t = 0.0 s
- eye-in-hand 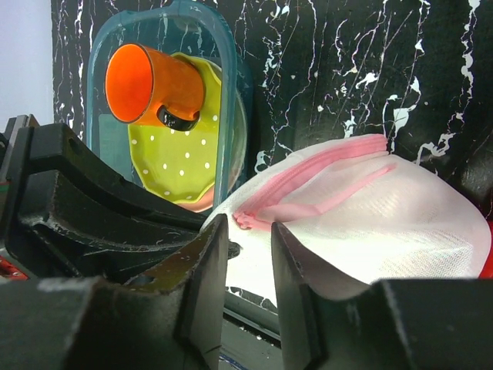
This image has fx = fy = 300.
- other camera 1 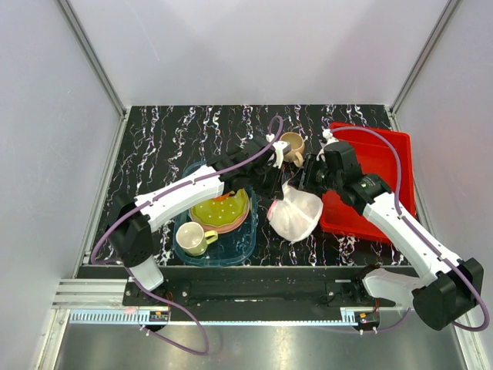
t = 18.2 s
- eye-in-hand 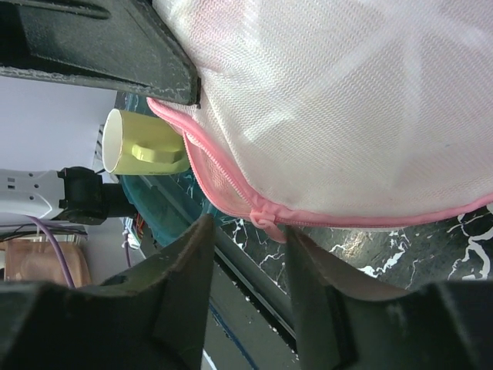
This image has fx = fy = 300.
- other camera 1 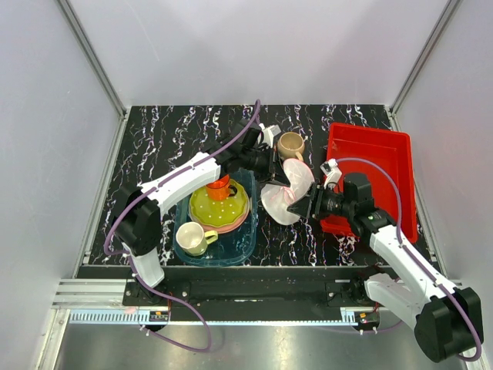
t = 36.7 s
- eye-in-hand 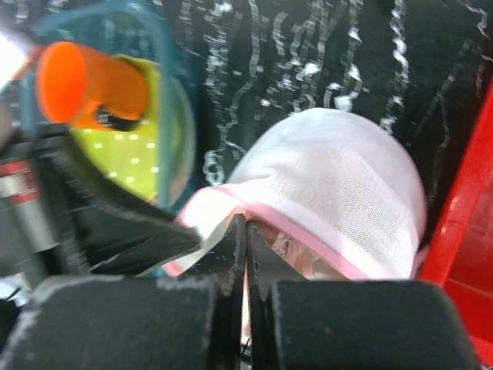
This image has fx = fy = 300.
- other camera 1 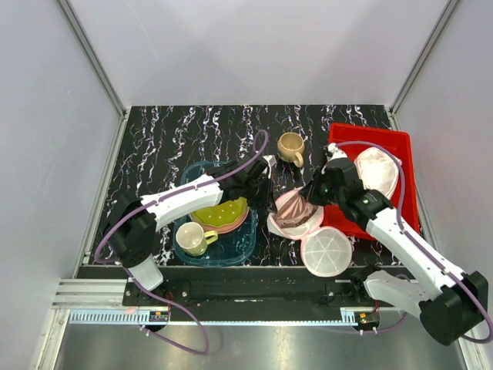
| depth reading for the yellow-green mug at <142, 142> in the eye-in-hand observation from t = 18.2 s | 37 cm |
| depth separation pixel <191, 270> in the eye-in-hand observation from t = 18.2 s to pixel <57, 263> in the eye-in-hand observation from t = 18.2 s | 71 cm |
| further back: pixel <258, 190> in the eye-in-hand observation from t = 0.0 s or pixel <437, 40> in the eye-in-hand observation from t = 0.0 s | pixel <437, 40> in the eye-in-hand observation from t = 0.0 s |
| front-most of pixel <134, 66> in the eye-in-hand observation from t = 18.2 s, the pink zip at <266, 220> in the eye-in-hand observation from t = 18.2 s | pixel <134, 66> in the eye-in-hand observation from t = 18.2 s |
